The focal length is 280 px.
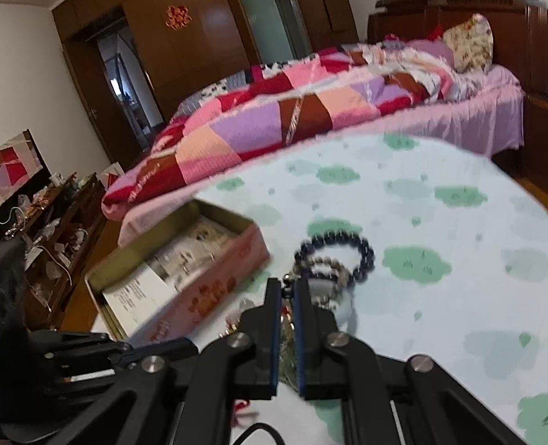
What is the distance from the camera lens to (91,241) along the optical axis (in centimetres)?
180.0

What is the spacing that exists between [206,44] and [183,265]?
3.189 meters

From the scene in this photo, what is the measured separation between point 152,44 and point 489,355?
3.587m

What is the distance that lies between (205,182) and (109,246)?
132.9 cm

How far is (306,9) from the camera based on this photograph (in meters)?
2.470

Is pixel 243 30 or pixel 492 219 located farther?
pixel 243 30

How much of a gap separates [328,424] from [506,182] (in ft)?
1.123

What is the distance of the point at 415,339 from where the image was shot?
182mm

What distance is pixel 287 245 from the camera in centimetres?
32.3

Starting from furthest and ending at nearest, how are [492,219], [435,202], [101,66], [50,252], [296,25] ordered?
[101,66] > [296,25] > [50,252] > [435,202] > [492,219]

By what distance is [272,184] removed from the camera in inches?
17.32

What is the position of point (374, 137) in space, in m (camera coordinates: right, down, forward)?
(0.174, -0.148, 0.440)

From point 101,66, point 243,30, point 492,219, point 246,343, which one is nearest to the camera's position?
point 246,343

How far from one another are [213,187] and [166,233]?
0.140 metres

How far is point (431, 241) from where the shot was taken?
249 millimetres

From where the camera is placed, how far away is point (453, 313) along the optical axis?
183mm

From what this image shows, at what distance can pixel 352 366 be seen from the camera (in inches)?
2.57

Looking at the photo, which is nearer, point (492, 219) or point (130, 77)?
point (492, 219)

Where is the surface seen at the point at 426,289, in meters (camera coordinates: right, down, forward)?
(0.135, 0.061, 0.212)

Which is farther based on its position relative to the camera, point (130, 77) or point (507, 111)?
point (130, 77)

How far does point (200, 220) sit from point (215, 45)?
310.2 centimetres

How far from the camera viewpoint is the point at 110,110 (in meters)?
3.152

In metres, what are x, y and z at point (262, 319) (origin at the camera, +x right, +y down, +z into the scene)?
(-0.004, 0.034, 0.092)
